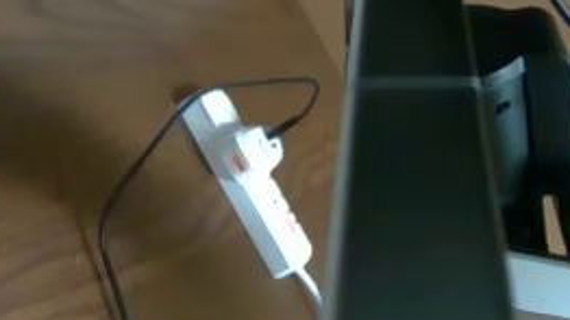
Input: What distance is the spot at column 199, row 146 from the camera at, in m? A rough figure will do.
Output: 0.76 m
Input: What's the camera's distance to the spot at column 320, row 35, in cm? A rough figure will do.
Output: 117 cm
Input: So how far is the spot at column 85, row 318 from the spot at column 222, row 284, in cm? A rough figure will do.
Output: 16 cm
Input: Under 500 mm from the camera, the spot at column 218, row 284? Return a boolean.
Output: False
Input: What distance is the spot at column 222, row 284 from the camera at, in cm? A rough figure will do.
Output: 69 cm
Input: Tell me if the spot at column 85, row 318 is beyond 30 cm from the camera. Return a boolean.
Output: True
